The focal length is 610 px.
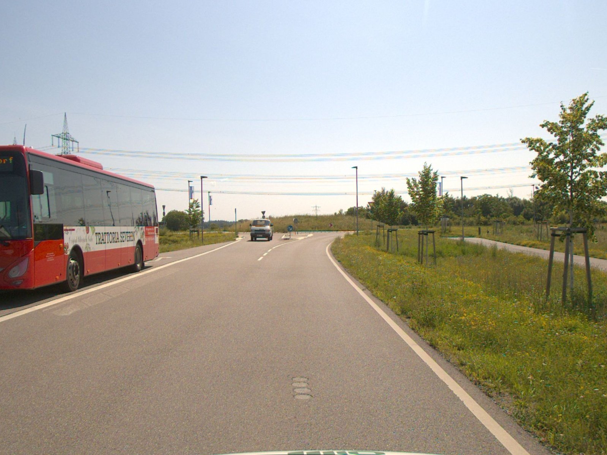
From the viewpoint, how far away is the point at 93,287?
1482 centimetres

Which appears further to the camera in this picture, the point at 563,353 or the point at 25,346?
the point at 25,346

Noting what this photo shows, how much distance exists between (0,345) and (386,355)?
4908 millimetres

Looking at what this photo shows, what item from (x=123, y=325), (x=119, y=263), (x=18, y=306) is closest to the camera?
(x=123, y=325)

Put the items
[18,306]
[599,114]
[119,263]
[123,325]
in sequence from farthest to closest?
1. [119,263]
2. [599,114]
3. [18,306]
4. [123,325]

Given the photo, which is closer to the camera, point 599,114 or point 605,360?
point 605,360

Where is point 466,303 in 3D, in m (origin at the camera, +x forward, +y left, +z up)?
(10.48, -2.78, -1.24)

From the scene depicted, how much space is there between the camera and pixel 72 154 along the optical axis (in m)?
15.4

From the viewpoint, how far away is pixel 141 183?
2102cm

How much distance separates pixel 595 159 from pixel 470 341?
21.7 ft

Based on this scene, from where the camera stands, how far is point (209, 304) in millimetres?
11592

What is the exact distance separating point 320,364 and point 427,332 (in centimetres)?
253

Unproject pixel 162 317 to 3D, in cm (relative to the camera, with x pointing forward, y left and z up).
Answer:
(981, 225, -138)

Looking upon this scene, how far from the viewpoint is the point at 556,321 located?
8.33 metres

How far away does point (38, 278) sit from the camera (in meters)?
12.1

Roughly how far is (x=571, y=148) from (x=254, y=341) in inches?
329

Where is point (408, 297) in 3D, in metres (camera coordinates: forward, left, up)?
(11.93, -2.04, -1.29)

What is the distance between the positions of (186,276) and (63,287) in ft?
14.1

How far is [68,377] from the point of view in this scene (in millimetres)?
6140

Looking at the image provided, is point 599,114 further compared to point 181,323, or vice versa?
point 599,114

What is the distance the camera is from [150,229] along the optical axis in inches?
858

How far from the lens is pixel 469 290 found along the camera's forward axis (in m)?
12.6

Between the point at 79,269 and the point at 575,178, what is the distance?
11182 mm
